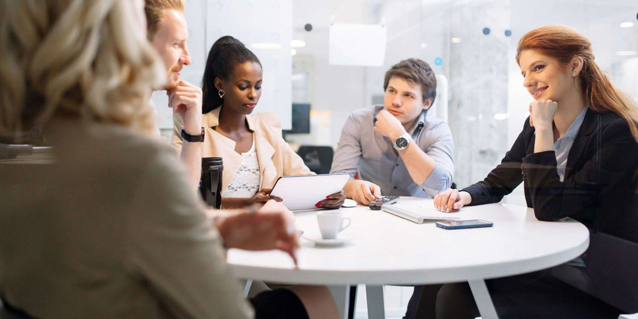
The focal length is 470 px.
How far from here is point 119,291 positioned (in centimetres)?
59

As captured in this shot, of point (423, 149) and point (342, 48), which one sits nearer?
point (423, 149)

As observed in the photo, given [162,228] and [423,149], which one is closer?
[162,228]

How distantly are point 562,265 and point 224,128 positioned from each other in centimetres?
152

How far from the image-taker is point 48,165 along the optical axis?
0.62 metres

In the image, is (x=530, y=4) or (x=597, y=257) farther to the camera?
(x=530, y=4)

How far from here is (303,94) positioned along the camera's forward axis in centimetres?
331

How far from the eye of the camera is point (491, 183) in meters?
2.02

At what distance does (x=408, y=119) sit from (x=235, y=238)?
1.92 meters

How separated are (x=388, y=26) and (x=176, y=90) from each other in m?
2.10

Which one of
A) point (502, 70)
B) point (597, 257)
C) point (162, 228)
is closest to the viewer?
point (162, 228)

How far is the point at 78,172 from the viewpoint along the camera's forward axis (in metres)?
0.58

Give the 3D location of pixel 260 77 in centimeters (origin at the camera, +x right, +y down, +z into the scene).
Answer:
(-28, -39, 225)

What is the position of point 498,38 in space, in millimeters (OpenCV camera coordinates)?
(1170, -788, 3062)

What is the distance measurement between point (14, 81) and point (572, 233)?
141 centimetres

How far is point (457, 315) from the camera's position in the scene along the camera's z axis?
1534 mm

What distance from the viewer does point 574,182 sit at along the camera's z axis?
166cm

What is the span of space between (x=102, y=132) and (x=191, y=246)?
0.19m

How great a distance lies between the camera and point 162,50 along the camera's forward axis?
1.74m

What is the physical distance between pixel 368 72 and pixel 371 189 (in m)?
1.58

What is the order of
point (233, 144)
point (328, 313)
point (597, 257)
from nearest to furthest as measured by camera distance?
point (328, 313), point (597, 257), point (233, 144)

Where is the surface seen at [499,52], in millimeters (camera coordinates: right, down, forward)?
(1172, -692, 3035)

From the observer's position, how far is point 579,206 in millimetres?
1600
